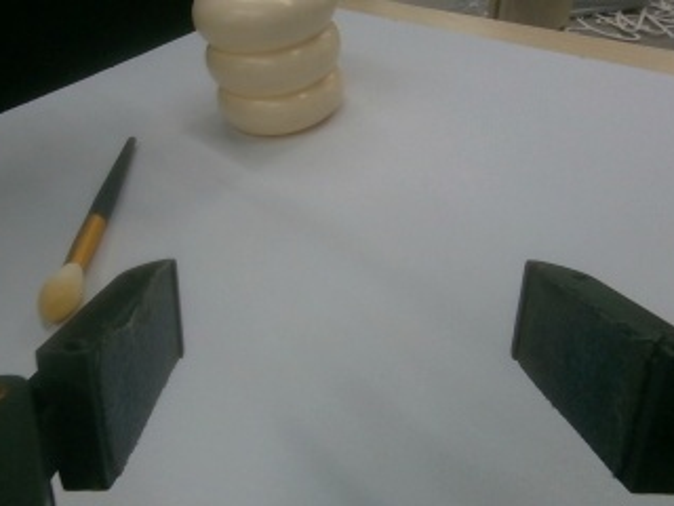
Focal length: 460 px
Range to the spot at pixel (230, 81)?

32.5 cm

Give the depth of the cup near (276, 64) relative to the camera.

31.1 cm

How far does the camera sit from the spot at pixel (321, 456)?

18.2 cm

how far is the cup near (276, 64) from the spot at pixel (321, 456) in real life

24.9 cm

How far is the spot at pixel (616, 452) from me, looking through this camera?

7.6 cm

